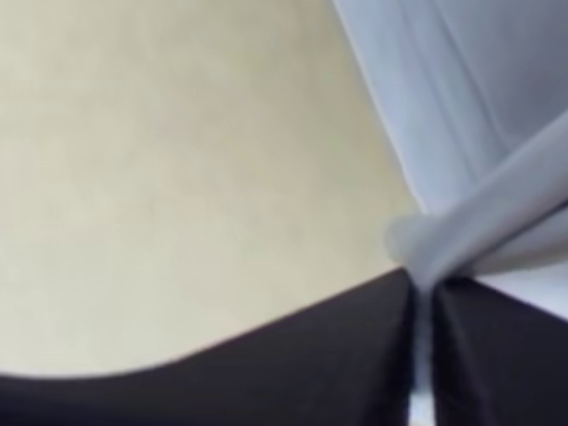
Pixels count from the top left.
Depth estimate for point (141, 26), please. It's 7.7 inches away.
Does point (141, 133) lie beyond 4 inches of the camera? Write 1 for yes and 0 for no. 1
How far from the camera would you say point (117, 318) is? 7.5 inches, roughly.
Give the depth of point (388, 67) relative to the camera. Roughly 7.4 inches.
